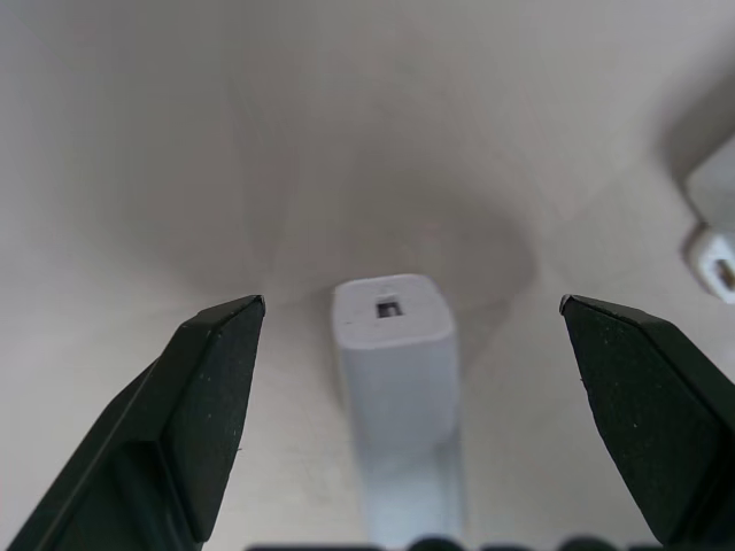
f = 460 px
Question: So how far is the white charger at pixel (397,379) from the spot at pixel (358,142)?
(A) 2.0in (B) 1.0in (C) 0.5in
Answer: (A) 2.0in

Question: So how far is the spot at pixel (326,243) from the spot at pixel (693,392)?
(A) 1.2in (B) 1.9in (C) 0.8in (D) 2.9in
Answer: (D) 2.9in

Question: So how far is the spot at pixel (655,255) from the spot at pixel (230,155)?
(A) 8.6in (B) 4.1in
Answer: (B) 4.1in

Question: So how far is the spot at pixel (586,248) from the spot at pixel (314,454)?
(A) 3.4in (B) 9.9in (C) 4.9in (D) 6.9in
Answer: (A) 3.4in

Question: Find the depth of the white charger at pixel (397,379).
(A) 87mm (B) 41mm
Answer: (A) 87mm

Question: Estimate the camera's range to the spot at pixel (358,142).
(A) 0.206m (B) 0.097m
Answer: (B) 0.097m

